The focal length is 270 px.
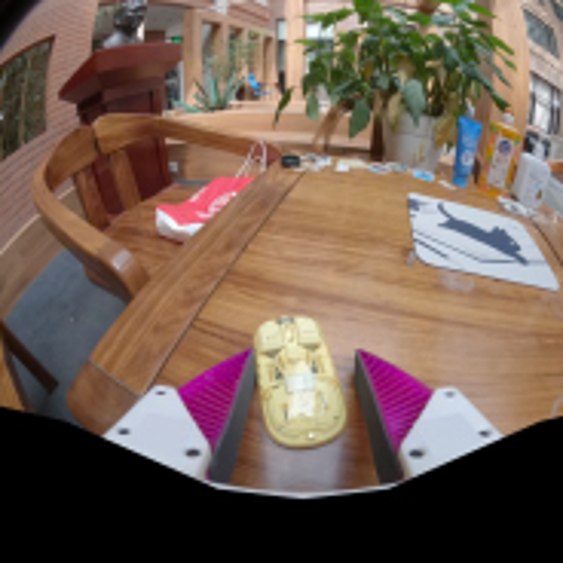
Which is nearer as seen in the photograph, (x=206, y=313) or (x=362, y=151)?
(x=206, y=313)

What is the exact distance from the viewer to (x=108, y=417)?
0.523ft

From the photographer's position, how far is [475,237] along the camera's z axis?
1.055 feet

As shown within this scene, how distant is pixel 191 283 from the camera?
0.909 ft

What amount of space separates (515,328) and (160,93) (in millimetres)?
1836

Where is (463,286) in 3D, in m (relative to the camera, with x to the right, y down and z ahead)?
(0.205, 0.010, 0.253)

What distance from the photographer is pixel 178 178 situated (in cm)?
195.5

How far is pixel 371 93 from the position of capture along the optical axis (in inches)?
28.64

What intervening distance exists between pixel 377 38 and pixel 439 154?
1.633 feet

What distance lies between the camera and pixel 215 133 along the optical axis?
763 mm

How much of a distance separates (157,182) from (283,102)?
3.542ft

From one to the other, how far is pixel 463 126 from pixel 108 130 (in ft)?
3.369

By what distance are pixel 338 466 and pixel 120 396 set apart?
0.174 metres

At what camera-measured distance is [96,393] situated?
0.175m

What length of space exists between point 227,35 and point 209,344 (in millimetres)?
6810

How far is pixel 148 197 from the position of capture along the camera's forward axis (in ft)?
4.977

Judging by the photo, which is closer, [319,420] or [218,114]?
[319,420]

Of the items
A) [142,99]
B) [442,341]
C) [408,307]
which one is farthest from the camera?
[142,99]

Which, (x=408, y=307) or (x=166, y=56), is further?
(x=166, y=56)

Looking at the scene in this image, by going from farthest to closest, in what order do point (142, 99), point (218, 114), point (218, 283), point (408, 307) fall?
point (218, 114) > point (142, 99) > point (218, 283) > point (408, 307)

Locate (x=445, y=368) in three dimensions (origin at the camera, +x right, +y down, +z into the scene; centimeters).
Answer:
(13.5, 7.7, 18.6)

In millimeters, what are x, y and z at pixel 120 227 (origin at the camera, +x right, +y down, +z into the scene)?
(-522, -157, 736)

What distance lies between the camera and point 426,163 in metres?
0.818
